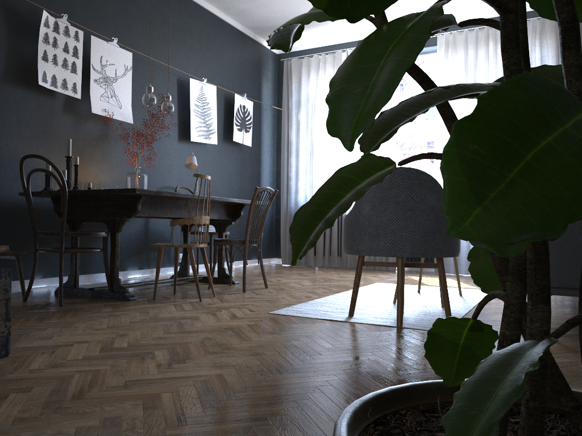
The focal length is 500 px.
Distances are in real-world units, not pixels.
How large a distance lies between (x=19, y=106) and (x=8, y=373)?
8.82 ft

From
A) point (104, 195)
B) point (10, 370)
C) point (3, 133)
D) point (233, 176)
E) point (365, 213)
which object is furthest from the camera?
point (233, 176)

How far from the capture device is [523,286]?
1.55ft

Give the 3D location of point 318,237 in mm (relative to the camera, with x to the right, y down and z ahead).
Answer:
(34, 14, 629)

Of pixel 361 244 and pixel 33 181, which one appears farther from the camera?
pixel 33 181

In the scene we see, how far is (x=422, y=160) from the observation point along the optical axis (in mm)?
6157

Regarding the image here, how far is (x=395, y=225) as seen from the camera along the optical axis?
2.56 m

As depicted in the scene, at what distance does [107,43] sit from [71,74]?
1.68ft

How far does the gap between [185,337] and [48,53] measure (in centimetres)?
275

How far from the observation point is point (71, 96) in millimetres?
4105

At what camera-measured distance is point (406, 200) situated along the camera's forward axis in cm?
254

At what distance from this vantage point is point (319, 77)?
6622 millimetres

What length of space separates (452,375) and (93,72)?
4.27 meters

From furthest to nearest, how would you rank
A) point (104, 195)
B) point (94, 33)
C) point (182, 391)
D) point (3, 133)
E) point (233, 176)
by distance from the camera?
point (233, 176), point (94, 33), point (3, 133), point (104, 195), point (182, 391)

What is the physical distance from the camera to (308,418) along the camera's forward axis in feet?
4.28

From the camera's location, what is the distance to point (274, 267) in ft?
21.1

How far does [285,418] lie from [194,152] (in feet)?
14.8

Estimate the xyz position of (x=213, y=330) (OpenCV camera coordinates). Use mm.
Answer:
(-371, 499, 2413)

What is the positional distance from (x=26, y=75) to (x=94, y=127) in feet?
2.24

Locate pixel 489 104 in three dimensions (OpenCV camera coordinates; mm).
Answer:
(126, -77, 320)

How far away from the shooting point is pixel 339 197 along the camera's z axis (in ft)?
1.89

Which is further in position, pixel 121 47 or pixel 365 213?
pixel 121 47

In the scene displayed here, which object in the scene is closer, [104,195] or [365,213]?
[365,213]
